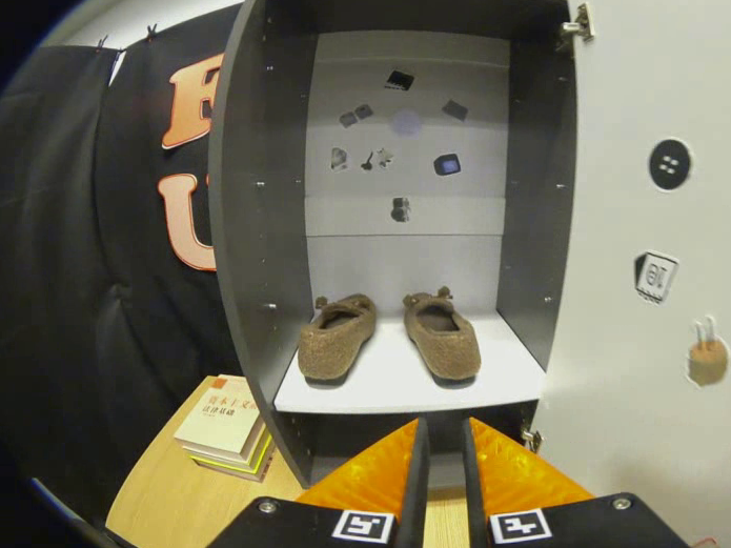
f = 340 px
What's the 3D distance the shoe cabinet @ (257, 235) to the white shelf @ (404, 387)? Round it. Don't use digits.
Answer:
Twenty-five centimetres
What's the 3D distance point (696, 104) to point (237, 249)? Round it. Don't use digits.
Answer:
Thirty-eight centimetres
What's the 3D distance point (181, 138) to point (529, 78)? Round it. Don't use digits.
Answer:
Seventy-nine centimetres
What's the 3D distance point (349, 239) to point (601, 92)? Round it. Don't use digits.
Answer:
Forty-five centimetres
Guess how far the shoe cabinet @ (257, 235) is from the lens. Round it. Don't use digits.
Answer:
Thirty-seven centimetres
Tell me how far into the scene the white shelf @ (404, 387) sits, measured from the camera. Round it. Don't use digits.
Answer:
Thirty-eight centimetres
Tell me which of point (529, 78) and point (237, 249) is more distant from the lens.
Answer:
Point (529, 78)
